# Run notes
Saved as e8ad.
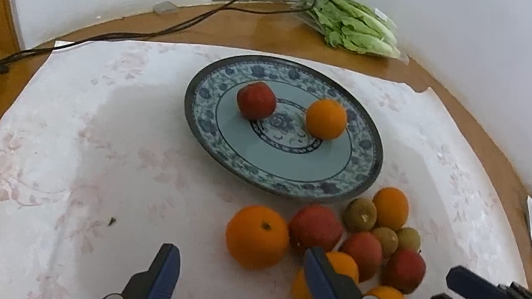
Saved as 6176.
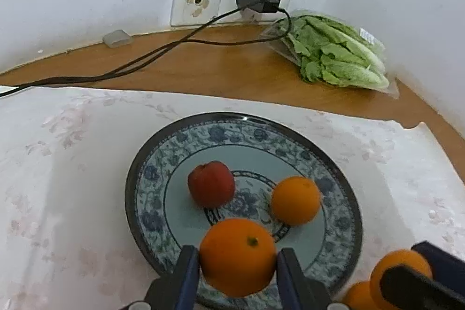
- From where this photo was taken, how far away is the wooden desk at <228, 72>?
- I'd estimate 35.3 cm.
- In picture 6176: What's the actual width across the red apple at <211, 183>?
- 3.1 cm, roughly.
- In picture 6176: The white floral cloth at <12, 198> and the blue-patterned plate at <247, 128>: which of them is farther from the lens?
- Probably the blue-patterned plate.
